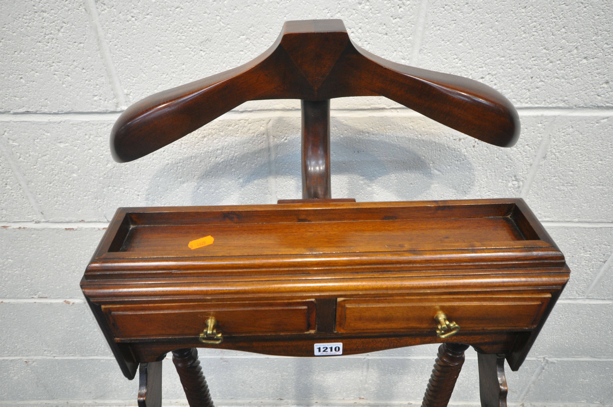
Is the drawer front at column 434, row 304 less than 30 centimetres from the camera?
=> No.
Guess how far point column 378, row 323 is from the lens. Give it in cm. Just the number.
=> 49.7
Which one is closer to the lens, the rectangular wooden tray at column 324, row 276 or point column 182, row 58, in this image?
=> rectangular wooden tray at column 324, row 276
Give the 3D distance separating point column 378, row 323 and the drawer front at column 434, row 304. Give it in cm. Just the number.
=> 6.0
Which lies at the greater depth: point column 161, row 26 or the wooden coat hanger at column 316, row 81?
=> point column 161, row 26
